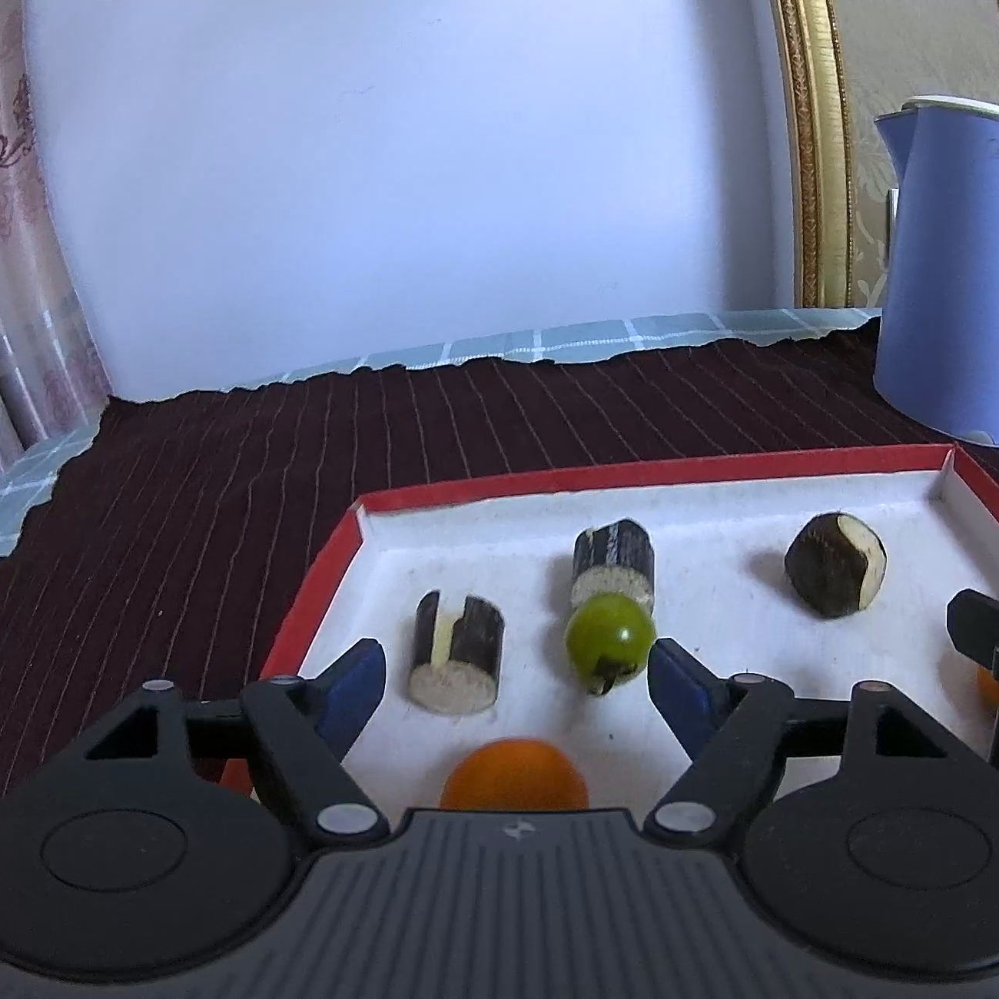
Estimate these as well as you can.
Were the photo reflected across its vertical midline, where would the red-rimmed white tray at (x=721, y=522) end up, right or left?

left

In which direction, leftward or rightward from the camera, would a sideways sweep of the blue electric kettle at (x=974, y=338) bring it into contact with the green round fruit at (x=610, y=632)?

leftward

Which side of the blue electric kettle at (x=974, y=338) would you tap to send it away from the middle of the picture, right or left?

left

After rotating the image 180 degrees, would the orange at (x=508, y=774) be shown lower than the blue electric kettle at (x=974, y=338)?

no

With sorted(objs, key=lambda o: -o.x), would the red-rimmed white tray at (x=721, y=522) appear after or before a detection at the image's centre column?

before

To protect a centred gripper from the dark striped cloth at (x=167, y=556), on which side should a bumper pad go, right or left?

left

